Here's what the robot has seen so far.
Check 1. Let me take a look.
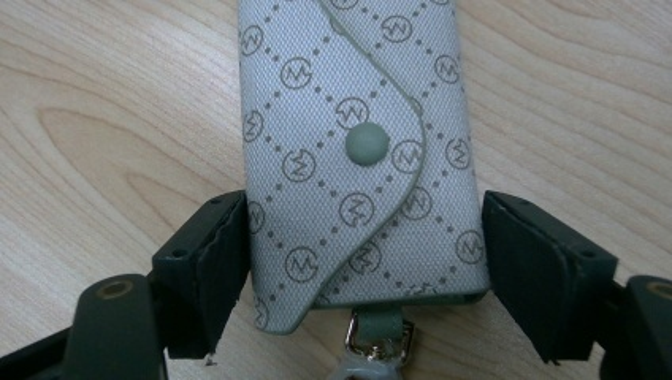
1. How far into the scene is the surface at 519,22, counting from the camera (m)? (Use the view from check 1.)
Roughly 0.113 m from the viewpoint.
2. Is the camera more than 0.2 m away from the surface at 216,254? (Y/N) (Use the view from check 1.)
N
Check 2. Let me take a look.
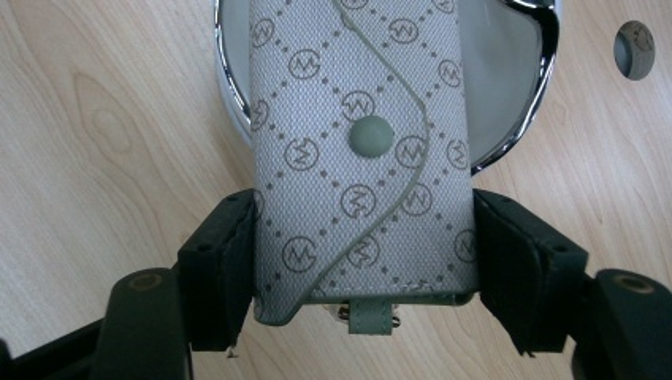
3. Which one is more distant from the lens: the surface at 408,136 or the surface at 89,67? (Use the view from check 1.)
The surface at 89,67 is the farther one.
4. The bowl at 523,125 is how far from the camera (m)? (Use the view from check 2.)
It's 0.127 m away.
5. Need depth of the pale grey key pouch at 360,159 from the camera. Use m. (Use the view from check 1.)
The camera is 0.073 m from the pale grey key pouch at 360,159.
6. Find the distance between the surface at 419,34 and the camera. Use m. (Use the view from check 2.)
Estimated at 0.090 m.
